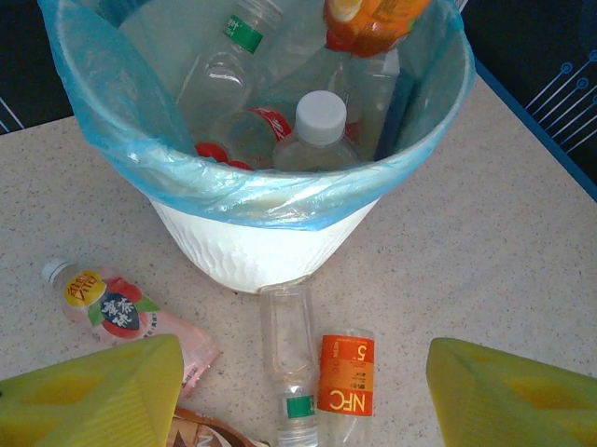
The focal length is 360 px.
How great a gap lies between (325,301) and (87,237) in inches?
12.21

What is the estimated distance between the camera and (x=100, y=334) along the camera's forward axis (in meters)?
0.359

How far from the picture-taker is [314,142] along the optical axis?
0.227m

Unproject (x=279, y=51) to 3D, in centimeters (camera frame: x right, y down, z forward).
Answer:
(-1.9, -16.6, 35.1)

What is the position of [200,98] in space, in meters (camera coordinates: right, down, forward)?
(-0.094, -0.119, 0.345)

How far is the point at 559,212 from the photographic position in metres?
0.578

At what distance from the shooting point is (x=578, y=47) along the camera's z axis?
0.573 m

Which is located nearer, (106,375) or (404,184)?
(106,375)

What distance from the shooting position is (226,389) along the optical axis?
40.2 cm

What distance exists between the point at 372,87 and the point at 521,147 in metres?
0.457

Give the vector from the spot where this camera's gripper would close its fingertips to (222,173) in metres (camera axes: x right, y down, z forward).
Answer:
(-0.035, -0.056, 0.070)

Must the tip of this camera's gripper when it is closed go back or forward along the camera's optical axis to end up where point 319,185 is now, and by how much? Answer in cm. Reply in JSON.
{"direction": "forward", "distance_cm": 8.1}

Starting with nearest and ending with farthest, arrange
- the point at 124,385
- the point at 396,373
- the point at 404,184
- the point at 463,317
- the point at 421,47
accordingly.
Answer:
1. the point at 124,385
2. the point at 421,47
3. the point at 396,373
4. the point at 463,317
5. the point at 404,184

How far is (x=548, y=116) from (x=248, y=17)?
0.593 m

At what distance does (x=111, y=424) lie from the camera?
62 millimetres

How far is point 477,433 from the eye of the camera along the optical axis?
68 mm

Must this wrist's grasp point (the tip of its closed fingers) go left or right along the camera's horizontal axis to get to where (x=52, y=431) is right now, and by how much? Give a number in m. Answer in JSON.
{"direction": "left", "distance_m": 0.038}

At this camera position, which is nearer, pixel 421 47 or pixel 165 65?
pixel 421 47

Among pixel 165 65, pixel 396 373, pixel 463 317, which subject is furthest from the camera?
pixel 463 317

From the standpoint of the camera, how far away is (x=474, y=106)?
2.155 feet

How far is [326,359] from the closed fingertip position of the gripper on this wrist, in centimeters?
31.4

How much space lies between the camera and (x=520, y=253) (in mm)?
534

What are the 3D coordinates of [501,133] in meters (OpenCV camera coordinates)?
(0.359, -0.158, 0.636)

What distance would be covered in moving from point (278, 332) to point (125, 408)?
1.085ft

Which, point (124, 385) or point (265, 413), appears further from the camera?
point (265, 413)

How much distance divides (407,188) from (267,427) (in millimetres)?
378

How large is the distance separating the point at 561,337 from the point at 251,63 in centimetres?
52.5
